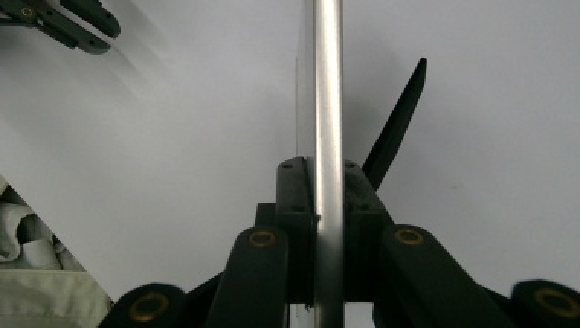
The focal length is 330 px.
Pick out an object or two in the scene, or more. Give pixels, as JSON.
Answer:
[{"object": "black prop leg", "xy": [397, 127]}]

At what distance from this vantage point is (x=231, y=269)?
0.063 meters

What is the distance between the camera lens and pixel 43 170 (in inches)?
10.68

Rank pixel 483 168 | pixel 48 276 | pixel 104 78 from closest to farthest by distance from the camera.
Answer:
pixel 483 168 → pixel 104 78 → pixel 48 276

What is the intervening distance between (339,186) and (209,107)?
0.684 ft

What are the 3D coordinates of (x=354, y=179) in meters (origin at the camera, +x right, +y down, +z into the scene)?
(0.018, 0.004, 0.095)

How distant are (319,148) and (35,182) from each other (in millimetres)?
292

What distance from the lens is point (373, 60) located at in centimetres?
25.7

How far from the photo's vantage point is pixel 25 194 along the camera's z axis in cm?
27.1

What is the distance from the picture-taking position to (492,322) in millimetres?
49

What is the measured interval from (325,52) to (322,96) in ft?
0.034

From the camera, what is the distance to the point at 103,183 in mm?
268

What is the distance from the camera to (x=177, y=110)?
0.874 feet

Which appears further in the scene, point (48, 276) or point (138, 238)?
point (48, 276)

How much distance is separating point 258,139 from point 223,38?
3.44 inches

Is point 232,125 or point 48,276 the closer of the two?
point 232,125

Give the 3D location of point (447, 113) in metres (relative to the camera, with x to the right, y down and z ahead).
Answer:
(0.120, -0.038, 0.252)

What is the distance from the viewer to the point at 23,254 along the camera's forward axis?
0.970 feet
